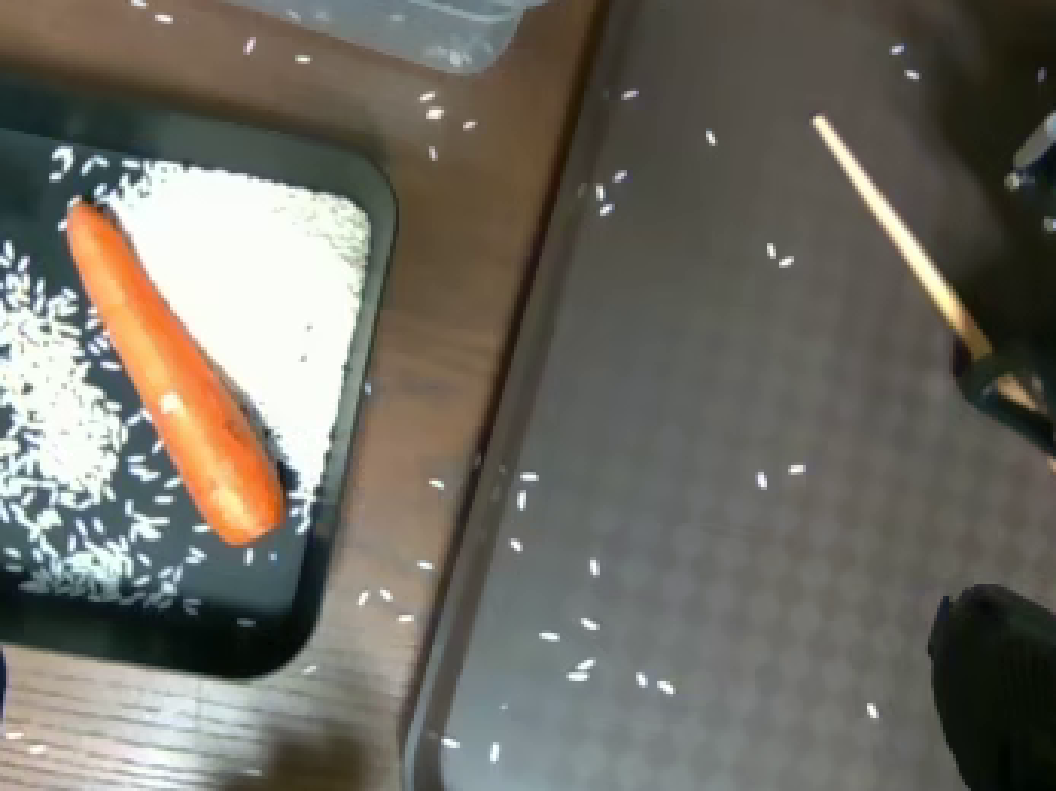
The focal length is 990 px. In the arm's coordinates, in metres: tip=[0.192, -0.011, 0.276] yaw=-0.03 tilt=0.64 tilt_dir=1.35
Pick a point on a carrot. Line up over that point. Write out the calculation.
Carrot: pixel (202, 424)
Spot straight below the gripper: (361, 507)
Gap right in the picture ≈ -0.058 m
Gap up in the picture ≈ 0.029 m
Picture right, in the arm's axes = (cos(yaw), sin(yaw)) = (cos(-0.03), sin(-0.03)) = (1.000, -0.030)
Picture up, in the arm's axes = (-sin(yaw), cos(yaw)) = (0.030, 1.000)
Move = gap right * picture right + gap up * picture up = -0.058 * (1.000, -0.030) + 0.029 * (0.030, 1.000) = (-0.057, 0.031) m
Target = tip + move = (0.192, -0.011) + (-0.057, 0.031) = (0.135, 0.020) m
Length of the move = sqrt((-0.057)^2 + 0.031^2) = 0.065 m
Lined up to begin with (within 0.02 m)? 0.065 >= 0.02, so no
